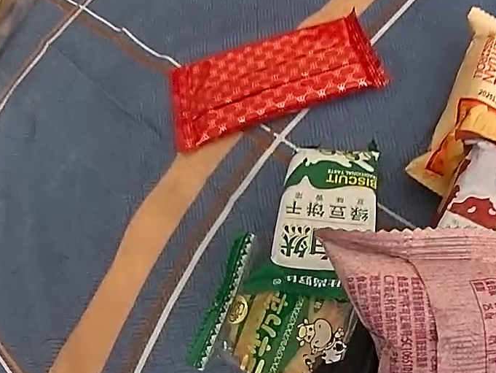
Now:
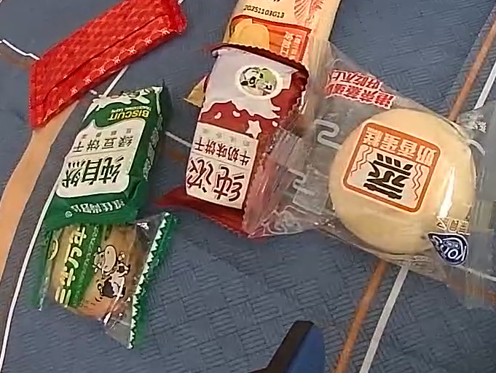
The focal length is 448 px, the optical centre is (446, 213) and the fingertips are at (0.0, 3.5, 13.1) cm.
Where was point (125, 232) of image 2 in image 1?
[341, 308]
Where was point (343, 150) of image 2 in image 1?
out of view
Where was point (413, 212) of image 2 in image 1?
out of view
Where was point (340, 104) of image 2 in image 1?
out of view
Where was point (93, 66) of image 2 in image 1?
[268, 98]
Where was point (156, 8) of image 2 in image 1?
[348, 52]
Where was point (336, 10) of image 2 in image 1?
out of view
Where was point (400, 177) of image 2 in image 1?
out of view
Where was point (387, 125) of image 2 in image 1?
out of view
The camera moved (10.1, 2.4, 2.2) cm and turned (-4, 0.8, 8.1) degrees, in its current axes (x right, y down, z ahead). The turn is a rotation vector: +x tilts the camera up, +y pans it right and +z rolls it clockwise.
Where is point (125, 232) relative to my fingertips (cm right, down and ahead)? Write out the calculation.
In image 1: (341, 308)
Lens distortion: too large to triangulate
Estimated depth ≈ 16.1 cm
Right of the camera ≈ -14.2 cm
Down from the camera ≈ 0.9 cm
From the fingertips = (right, down, depth) − fingertips = (-14.2, 0.9, 16.1) − (0.0, 3.5, 13.1) = (-14.2, -2.6, 3.0) cm
Is that point where the fingertips would close? no
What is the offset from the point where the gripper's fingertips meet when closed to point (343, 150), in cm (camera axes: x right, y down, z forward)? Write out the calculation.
In image 1: out of view, so can't triangulate
Estimated depth ≈ 15.4 cm
Right of the camera = (x − centre x) × depth / focal length = (343 − 446) × 15.4 / 448 = -3.5 cm
Down from the camera = (y − centre y) × depth / focal length = (150 − 213) × 15.4 / 448 = -2.2 cm
From the fingertips = (right, down, depth) − fingertips = (-3.5, -2.2, 15.4) − (0.0, 3.5, 13.1) = (-3.5, -5.7, 2.3) cm
Is that point where the fingertips would close? no
